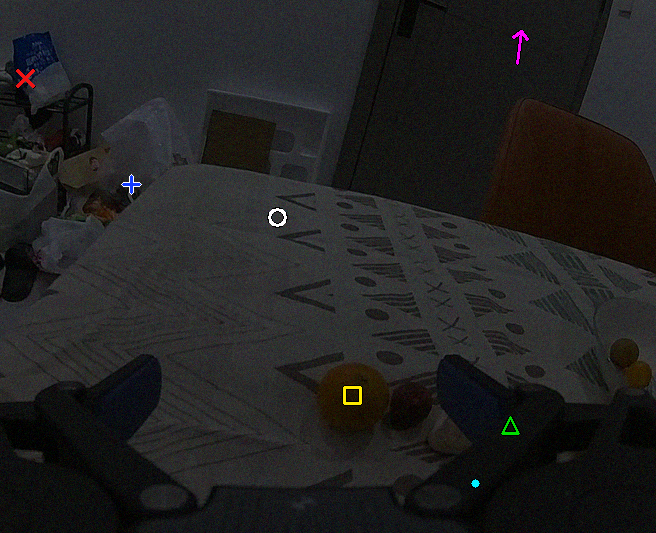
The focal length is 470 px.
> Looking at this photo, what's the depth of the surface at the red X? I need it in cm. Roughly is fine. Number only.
132
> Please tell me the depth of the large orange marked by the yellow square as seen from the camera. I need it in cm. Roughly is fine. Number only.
24
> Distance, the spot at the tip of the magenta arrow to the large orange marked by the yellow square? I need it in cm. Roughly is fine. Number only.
172
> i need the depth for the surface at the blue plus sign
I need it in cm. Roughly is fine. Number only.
153
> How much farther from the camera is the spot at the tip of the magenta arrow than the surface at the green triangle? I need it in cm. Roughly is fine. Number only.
140
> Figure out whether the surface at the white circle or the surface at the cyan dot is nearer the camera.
surface at the cyan dot
